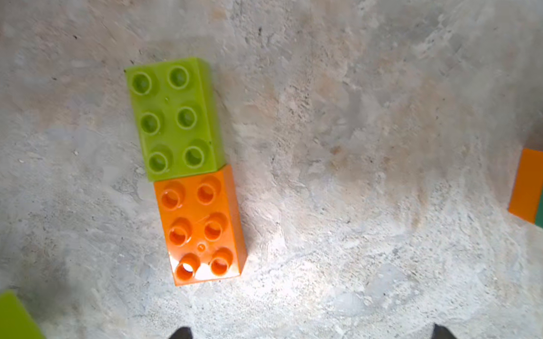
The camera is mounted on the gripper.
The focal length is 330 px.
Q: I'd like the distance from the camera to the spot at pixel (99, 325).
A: 196 millimeters
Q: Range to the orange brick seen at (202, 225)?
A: 155 millimeters
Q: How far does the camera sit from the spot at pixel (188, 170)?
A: 154 millimeters
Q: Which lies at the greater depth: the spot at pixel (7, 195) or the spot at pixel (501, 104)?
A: The spot at pixel (7, 195)
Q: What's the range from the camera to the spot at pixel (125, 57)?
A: 169 millimeters
